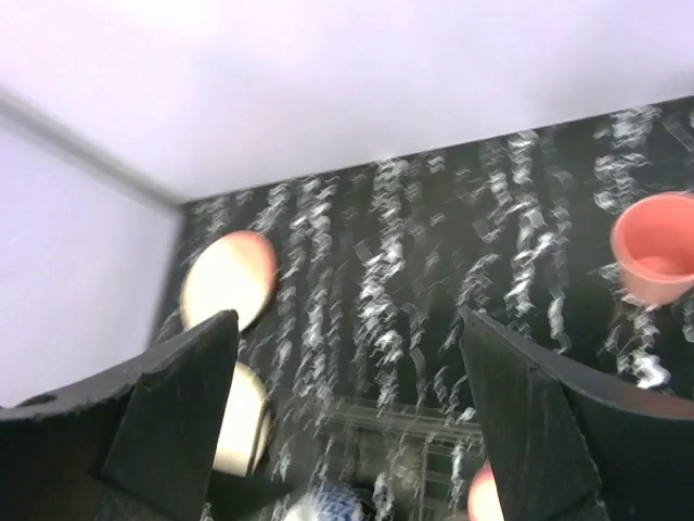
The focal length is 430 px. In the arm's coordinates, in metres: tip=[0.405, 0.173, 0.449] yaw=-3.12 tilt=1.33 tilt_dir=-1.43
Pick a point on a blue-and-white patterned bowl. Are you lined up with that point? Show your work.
Blue-and-white patterned bowl: at (329, 502)
Where the gripper would land if lowered vertically: (520, 416)
Gap right in the image: about -0.214 m
Gap up in the image: about -0.089 m
Image right, in the arm's axes = (cos(yaw), sin(yaw)) = (cos(-3.12), sin(-3.12)) = (-1.000, -0.022)
Image up, in the arm's axes = (-sin(yaw), cos(yaw)) = (0.022, -1.000)
Move = gap right * image right + gap up * image up = -0.214 * (-1.000, -0.022) + (-0.089) * (0.022, -1.000) = (0.212, 0.094) m
New position = tip + move = (0.405, 0.173) + (0.212, 0.094) = (0.617, 0.267) m
Distance to move = sqrt(0.212^2 + 0.094^2) = 0.232 m
Lined up (within 0.02 m)? 0.232 >= 0.02, so no
